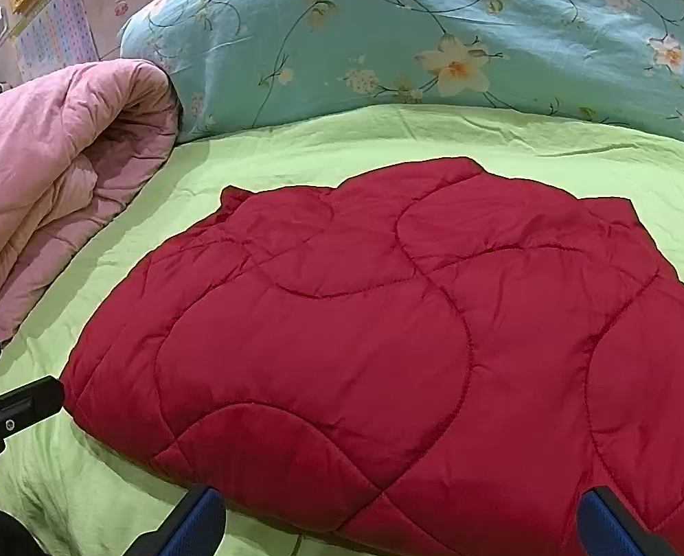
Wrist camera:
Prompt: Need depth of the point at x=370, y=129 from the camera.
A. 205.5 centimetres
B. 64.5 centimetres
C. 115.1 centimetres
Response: B. 64.5 centimetres

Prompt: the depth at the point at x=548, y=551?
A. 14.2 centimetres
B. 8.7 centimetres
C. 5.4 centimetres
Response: A. 14.2 centimetres

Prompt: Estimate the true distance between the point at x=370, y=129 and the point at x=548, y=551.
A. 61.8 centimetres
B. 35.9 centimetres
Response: A. 61.8 centimetres

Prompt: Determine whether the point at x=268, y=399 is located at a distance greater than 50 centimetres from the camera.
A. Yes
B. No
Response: B. No

